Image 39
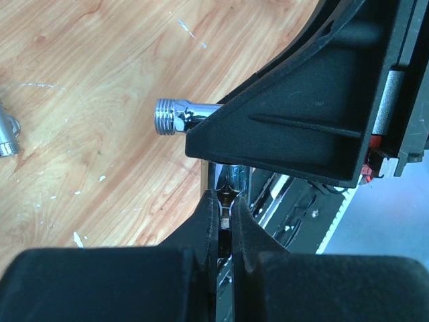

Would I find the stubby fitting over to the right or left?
left
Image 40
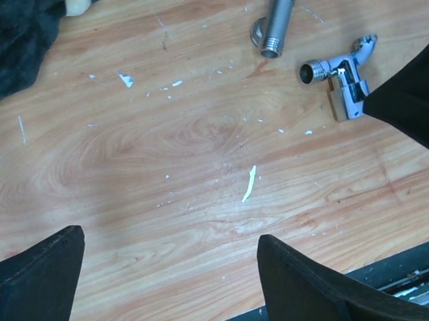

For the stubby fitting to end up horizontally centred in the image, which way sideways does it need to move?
left
